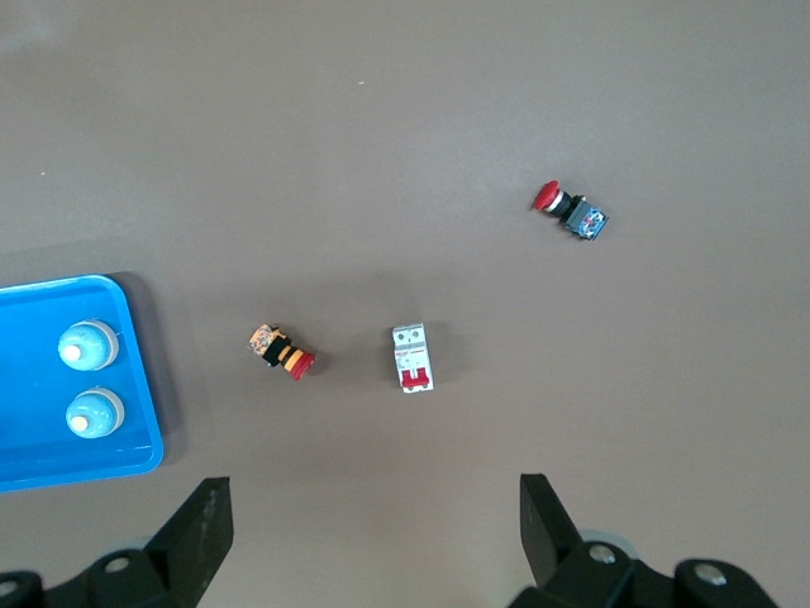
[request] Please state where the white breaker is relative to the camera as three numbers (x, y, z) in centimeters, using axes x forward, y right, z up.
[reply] (55.1, 0.6, -6.1)
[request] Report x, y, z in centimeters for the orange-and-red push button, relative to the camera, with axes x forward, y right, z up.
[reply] (59.5, -15.3, -5.5)
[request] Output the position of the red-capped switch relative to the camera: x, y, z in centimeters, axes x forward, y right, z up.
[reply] (55.4, 18.4, 10.9)
